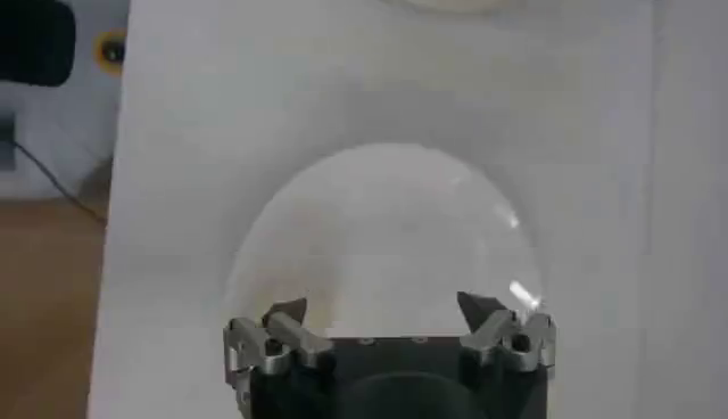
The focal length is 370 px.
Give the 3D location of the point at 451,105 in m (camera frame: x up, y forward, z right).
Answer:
(0.118, 0.399, 0.091)

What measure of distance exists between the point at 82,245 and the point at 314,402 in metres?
1.079

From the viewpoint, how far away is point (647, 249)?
1.542ft

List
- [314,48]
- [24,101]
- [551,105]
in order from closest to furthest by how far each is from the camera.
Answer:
[314,48]
[551,105]
[24,101]

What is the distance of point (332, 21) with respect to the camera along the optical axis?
1.203 feet

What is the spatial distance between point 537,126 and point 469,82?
9.9 centimetres

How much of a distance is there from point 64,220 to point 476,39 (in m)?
1.037

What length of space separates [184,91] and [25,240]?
2.958ft

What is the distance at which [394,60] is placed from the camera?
383 mm

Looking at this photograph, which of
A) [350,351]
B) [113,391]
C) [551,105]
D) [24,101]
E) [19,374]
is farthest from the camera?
[19,374]

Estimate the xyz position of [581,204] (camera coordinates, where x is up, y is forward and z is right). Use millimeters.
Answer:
(13, 444, 259)

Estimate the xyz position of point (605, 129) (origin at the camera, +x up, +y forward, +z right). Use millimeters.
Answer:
(107, 458, 298)

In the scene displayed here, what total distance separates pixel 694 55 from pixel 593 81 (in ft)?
0.536

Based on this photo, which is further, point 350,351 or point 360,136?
point 360,136

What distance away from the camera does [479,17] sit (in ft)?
1.361

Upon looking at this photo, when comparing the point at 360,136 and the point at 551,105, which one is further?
the point at 551,105

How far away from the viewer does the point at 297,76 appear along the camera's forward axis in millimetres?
355

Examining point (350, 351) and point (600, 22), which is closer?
point (350, 351)

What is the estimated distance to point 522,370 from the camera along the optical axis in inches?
4.91

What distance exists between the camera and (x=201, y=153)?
0.327 metres

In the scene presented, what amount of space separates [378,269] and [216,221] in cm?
15.7

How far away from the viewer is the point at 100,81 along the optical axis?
0.730 m

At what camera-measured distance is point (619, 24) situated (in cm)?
47.2
